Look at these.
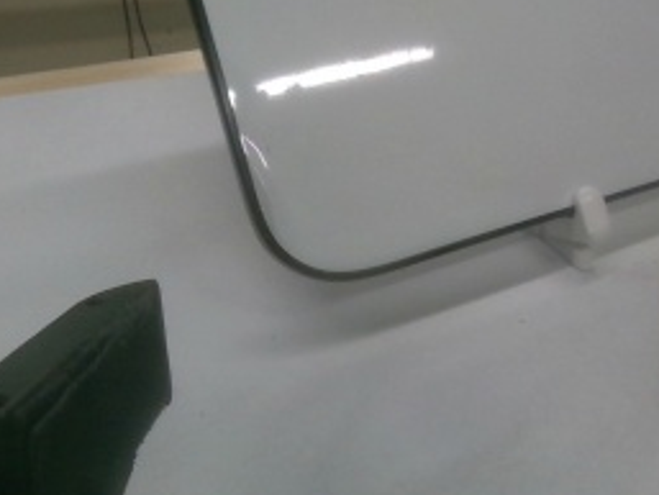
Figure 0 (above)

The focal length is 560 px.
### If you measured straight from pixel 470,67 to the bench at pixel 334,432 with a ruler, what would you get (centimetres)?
Approx. 13.8 centimeters

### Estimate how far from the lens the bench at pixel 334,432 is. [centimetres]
Approx. 17.9 centimeters

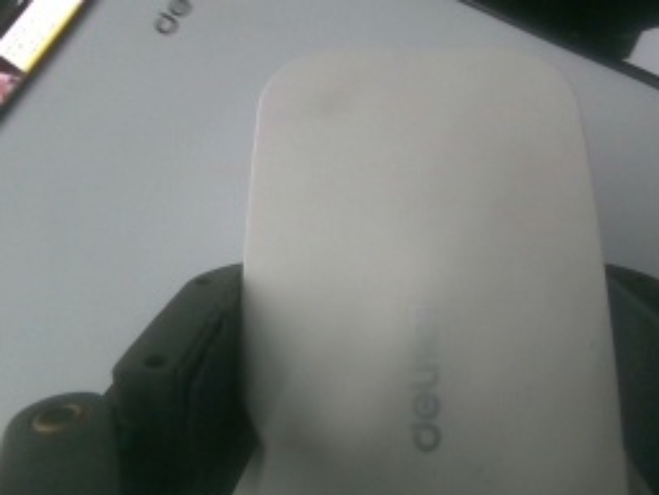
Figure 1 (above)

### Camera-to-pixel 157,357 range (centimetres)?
Approx. 7.2 centimeters

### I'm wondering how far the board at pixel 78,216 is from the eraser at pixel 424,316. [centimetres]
Approx. 8.8 centimeters

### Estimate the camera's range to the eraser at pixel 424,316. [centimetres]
Approx. 8.7 centimeters

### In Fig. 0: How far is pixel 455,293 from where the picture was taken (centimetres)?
Approx. 22.3 centimeters

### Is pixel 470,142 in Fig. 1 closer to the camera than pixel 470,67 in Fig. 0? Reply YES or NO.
YES

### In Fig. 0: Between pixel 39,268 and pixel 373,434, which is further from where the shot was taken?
Pixel 39,268

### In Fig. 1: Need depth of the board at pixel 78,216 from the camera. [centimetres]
Approx. 13.3 centimeters

